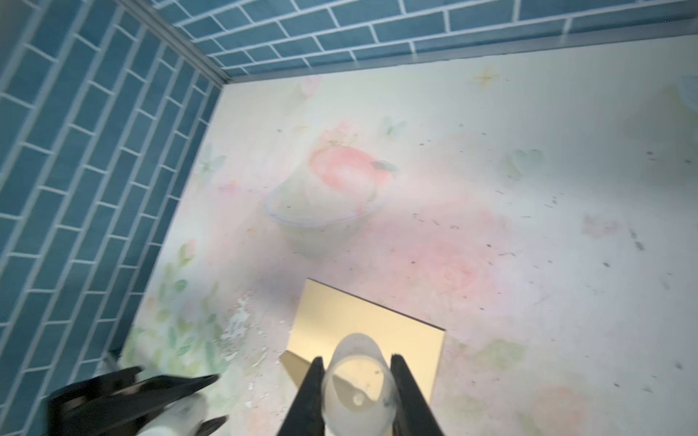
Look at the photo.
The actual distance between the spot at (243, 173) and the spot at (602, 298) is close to 61 centimeters.
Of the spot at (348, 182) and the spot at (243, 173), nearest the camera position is the spot at (348, 182).
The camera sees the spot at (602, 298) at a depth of 25 centimeters.
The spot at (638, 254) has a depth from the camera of 25 centimeters.
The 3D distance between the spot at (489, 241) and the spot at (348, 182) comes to 23 centimeters.
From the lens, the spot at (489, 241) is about 31 centimeters away.
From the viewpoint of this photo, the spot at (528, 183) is 30 centimeters away.
